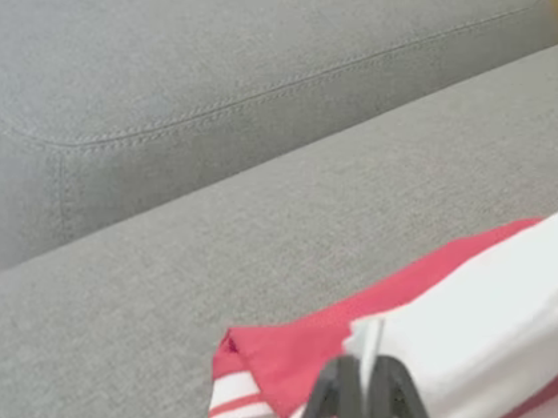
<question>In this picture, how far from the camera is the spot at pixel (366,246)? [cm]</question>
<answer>~27.5 centimeters</answer>
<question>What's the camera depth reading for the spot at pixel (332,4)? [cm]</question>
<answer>~57.3 centimeters</answer>
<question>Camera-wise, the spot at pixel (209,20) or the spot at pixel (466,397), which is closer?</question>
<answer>The spot at pixel (466,397)</answer>
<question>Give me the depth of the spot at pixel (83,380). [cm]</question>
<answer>~23.1 centimeters</answer>
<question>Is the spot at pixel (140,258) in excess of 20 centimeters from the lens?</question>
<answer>Yes</answer>
